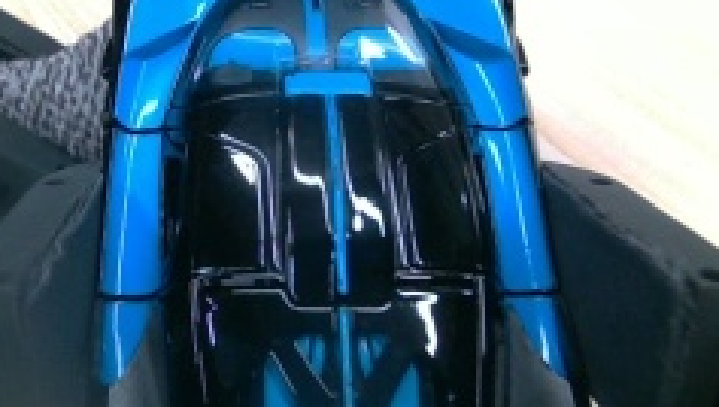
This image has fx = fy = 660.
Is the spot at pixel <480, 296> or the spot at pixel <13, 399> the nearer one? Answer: The spot at pixel <13, 399> is closer to the camera.
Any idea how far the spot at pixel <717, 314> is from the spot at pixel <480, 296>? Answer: Somewhere around 0.023 m.
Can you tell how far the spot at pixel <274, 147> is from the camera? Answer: Its depth is about 0.080 m.
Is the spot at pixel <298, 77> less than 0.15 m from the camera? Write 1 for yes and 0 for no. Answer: 1
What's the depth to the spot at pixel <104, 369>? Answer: Somewhere near 0.074 m.
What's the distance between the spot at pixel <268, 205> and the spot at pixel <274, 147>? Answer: The distance is about 0.007 m.
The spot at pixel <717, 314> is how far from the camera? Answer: Its depth is about 0.073 m.
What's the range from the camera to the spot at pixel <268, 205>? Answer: About 0.079 m from the camera.
